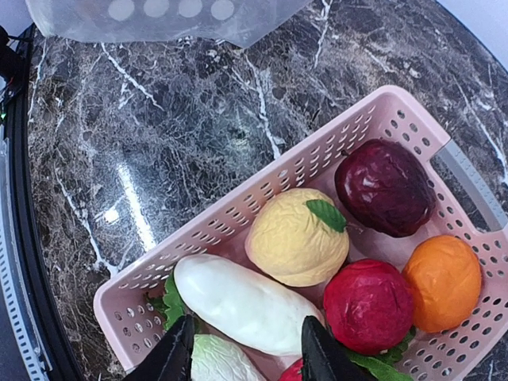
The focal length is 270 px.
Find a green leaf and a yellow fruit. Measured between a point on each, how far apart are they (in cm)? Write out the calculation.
Green leaf: at (323, 209), depth ≈ 17.3 cm
Yellow fruit: at (290, 244), depth ≈ 17.4 cm
Offset across the image ≈ 3.1 cm
Depth offset = 17.4 − 17.3 = 0.1 cm
Total distance = √(offset across the image² + depth offset²) = √(3.1² + 0.1²) = 3.1 cm
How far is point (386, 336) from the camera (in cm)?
14.8
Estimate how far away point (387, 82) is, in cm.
27.0
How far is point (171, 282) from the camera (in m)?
0.203
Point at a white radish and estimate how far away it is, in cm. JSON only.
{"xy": [248, 305], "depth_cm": 18.6}
